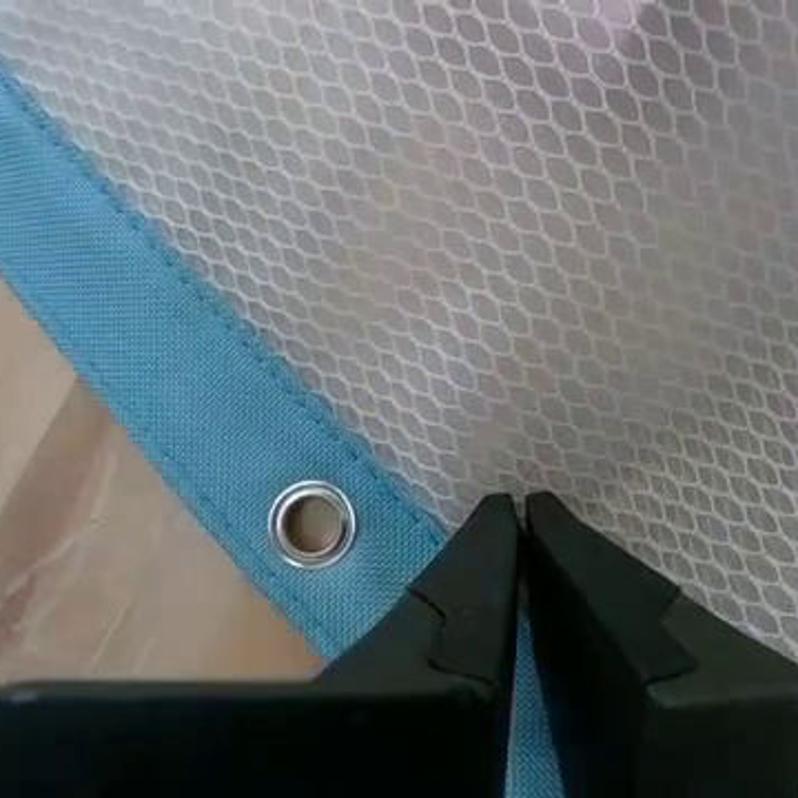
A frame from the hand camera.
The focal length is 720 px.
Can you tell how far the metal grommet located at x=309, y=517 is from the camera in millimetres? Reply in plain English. About 107 mm from the camera.
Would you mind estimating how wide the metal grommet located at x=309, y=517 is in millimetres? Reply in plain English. My estimate is 12 mm.
